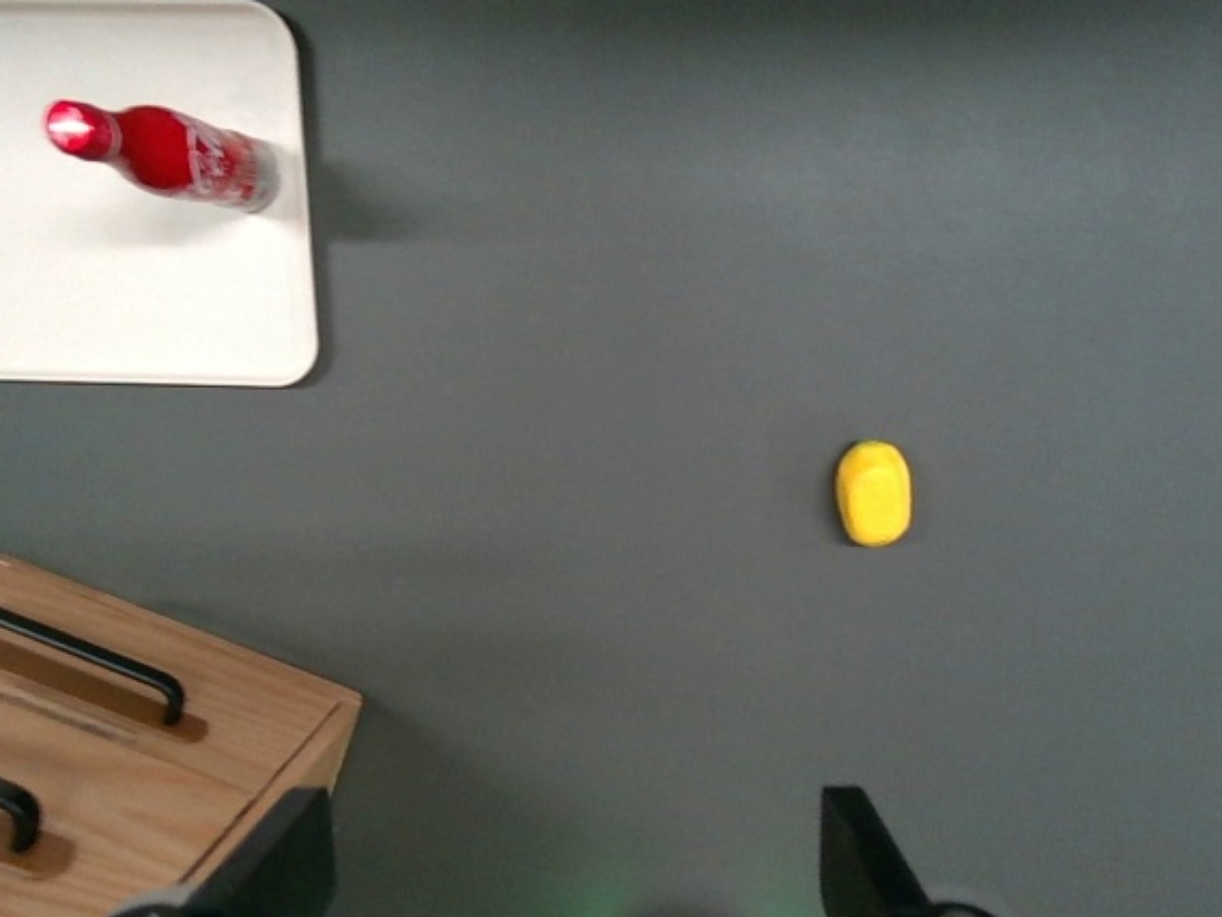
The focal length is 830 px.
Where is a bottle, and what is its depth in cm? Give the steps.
Position in the image: (175, 156)
Edge pixels: (148, 190), (173, 113)
Size in pixels = √((173 - 148)² + (190 - 113)²) = 81 px
Actual size ≈ 4.8 cm
Depth = focal length × actual size / size in pixels = 830 × 4.8 / 81 = 49.2 cm
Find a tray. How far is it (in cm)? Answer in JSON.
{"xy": [61, 274], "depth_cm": 62.5}
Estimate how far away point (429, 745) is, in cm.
71.7
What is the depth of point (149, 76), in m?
0.585
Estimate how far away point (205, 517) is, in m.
0.671
